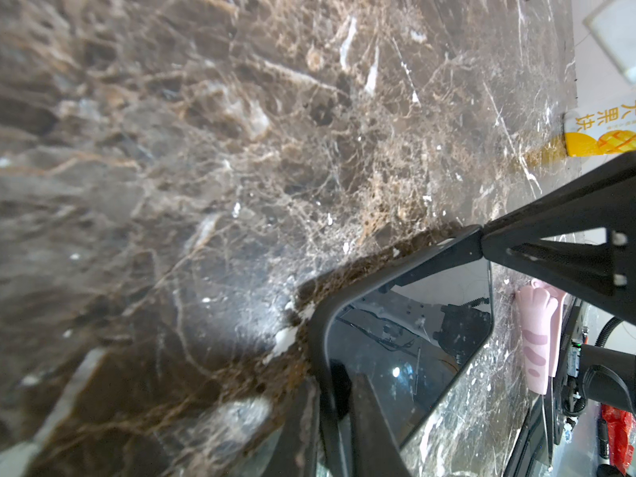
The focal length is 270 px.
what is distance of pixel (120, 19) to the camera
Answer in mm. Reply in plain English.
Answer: Relative to the camera, pixel (120, 19) sits at a depth of 67 mm.
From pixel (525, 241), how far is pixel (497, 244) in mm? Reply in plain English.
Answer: distance from pixel (525, 241) to pixel (497, 244) is roughly 15 mm
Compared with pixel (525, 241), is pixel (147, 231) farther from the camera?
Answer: No.
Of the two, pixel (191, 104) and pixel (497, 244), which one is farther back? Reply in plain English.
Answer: From the camera's viewpoint, the farther of pixel (191, 104) and pixel (497, 244) is pixel (497, 244).
